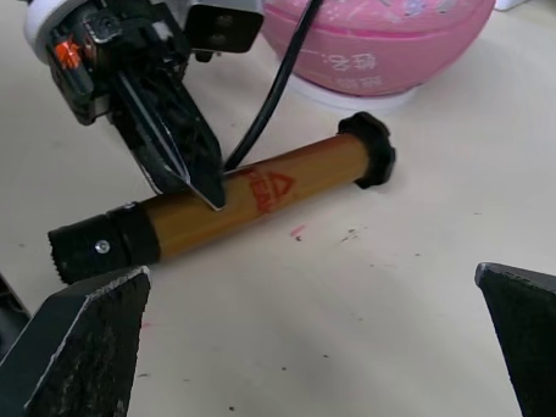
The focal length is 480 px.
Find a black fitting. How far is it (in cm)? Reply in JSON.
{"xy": [363, 126], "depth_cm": 27.8}
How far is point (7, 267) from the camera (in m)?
0.236
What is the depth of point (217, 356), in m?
0.216
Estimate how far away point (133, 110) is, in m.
0.207
